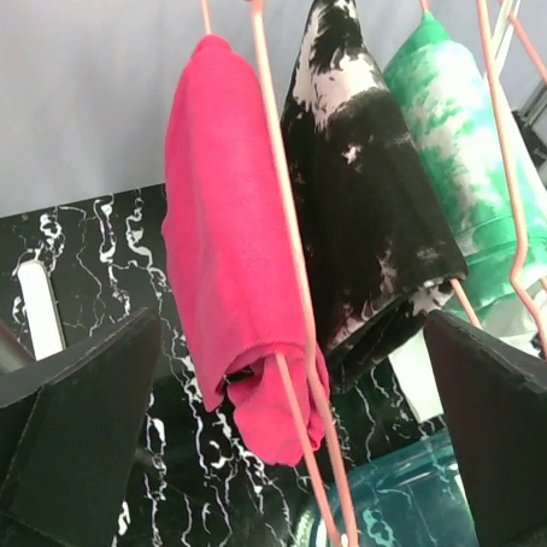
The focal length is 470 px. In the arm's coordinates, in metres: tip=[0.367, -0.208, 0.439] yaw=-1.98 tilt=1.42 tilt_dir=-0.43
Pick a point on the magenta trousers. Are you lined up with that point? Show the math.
Magenta trousers: at (231, 251)
Where the gripper would land if lowered vertically: (242, 485)
Offset right in the picture ≈ -0.026 m
Offset up in the picture ≈ 0.085 m
Picture right, in the arm's axes = (cos(yaw), sin(yaw)) = (cos(-1.98), sin(-1.98)) = (-0.398, -0.917)
Picture up, in the arm's axes = (-sin(yaw), cos(yaw)) = (0.917, -0.398)
Move = offset right × picture right + offset up × picture up = -0.026 × (-0.398, -0.917) + 0.085 × (0.917, -0.398) = (0.088, -0.010) m
Goal = tip + move = (0.367, -0.208) + (0.088, -0.010) = (0.455, -0.218) m
Distance to move = √(0.088² + (-0.010)²) = 0.089 m
Lined up (within 0.02 m)? 0.089 ≥ 0.02, so no
